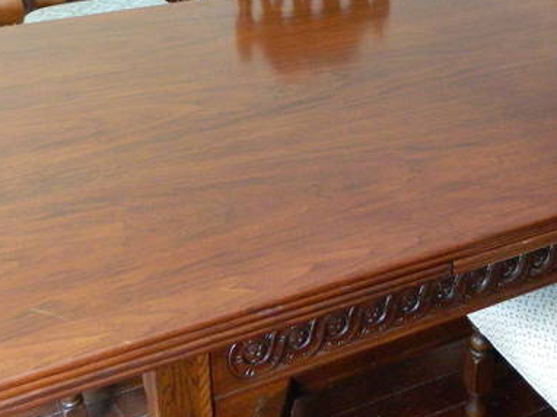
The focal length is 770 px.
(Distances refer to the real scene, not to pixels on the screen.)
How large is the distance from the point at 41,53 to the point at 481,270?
867 millimetres

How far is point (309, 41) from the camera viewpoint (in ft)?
4.56

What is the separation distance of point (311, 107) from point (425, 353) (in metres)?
0.80

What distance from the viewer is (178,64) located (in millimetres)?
1317

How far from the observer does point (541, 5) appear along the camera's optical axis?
1500 mm

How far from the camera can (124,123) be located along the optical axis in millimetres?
1136

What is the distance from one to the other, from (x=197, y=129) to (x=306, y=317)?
1.29 feet

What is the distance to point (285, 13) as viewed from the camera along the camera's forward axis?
1.52 meters

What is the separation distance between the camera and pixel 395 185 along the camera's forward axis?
3.14 feet

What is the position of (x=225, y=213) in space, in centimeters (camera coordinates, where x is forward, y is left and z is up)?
(93, 6, 0)

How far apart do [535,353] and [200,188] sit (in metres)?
0.55

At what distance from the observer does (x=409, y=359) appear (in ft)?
5.73

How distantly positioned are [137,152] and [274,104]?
0.22 metres

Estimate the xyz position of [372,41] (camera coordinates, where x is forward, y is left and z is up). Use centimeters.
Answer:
(138, -17, 30)

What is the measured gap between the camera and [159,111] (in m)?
1.16

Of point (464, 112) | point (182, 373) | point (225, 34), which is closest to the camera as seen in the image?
point (182, 373)

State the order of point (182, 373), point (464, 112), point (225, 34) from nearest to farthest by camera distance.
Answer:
point (182, 373) < point (464, 112) < point (225, 34)

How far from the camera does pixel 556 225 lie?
891 mm

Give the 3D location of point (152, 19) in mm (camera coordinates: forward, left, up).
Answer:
(1518, 242, 367)

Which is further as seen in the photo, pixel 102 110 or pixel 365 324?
pixel 102 110

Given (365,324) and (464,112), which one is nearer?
(365,324)

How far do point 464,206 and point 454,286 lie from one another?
0.10 meters

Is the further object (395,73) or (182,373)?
(395,73)
